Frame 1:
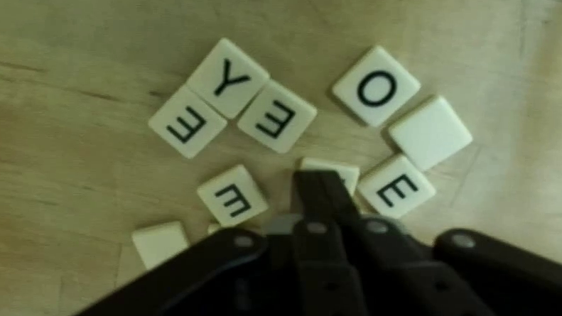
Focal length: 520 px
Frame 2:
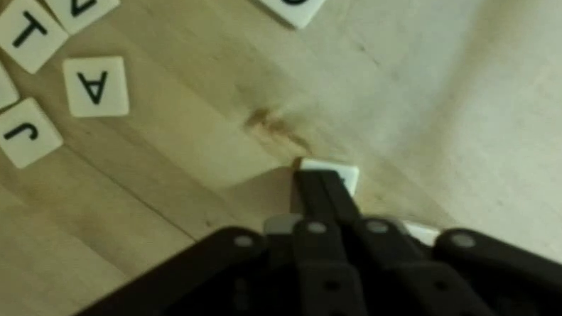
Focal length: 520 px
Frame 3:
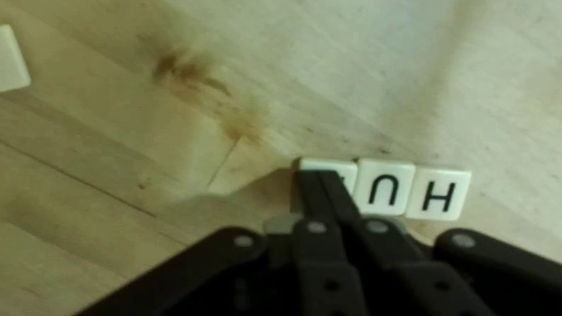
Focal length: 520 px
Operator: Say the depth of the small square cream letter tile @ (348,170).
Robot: approximately 17.3 centimeters
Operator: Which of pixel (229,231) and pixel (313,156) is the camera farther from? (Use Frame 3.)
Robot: pixel (313,156)
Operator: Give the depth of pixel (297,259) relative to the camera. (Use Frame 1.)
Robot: approximately 11.0 centimeters
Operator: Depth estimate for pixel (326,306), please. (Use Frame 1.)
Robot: approximately 9.3 centimeters
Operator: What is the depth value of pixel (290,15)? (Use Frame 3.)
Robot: approximately 15.4 centimeters
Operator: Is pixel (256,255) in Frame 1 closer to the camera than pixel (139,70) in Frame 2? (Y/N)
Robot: Y
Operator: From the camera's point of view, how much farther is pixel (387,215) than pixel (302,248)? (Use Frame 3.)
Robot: approximately 6.7 centimeters
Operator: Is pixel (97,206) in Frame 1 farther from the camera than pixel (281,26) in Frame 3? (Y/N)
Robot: Y
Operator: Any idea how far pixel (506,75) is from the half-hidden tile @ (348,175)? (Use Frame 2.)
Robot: approximately 5.6 centimeters
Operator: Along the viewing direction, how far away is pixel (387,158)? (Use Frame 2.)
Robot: approximately 17.5 centimeters
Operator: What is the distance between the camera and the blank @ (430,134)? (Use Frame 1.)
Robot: approximately 16.9 centimeters
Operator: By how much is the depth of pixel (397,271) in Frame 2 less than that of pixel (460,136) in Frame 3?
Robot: 7.0 centimeters
